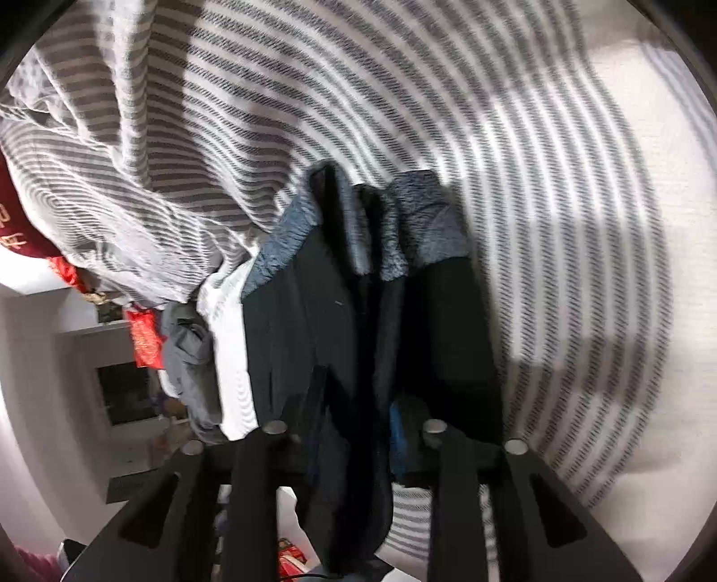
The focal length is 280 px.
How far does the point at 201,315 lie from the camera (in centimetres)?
68.6

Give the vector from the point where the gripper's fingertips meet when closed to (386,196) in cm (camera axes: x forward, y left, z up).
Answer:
(1.1, -1.6, 9.3)

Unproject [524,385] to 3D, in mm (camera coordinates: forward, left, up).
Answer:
(137, -101, -49)

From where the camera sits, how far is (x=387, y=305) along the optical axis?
4.54 inches

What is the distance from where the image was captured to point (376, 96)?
12.9cm

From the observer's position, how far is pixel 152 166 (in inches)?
7.11

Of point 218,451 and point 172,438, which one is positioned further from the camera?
point 172,438

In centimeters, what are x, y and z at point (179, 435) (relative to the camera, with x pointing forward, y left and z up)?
(340.3, 276.0, -210.7)

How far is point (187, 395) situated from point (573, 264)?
0.86 metres

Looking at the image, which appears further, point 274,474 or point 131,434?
point 131,434

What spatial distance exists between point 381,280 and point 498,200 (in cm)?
9.3

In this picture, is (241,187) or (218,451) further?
(241,187)

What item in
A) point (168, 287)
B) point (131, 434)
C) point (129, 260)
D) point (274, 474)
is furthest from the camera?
point (131, 434)

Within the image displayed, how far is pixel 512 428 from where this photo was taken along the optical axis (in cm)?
14.2

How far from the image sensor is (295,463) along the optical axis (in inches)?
2.70

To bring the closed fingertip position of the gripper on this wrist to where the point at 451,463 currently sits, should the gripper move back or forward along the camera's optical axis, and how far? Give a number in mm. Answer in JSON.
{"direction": "back", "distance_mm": 66}

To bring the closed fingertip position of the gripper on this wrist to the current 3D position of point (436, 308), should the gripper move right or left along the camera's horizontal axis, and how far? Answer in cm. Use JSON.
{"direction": "right", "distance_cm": 3.9}

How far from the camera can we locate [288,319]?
173 millimetres

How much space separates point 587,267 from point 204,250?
48.9cm

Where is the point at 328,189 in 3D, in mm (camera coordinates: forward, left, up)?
(127, 12, 55)

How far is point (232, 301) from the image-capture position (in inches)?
19.72

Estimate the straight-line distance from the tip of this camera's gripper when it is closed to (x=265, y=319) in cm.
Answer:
12.7

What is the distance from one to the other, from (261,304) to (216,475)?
0.19 meters

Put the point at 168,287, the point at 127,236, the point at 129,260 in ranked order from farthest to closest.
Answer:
the point at 168,287
the point at 129,260
the point at 127,236

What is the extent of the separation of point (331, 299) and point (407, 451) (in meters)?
0.07

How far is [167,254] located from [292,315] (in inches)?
16.27

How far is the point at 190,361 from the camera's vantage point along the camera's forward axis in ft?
1.95
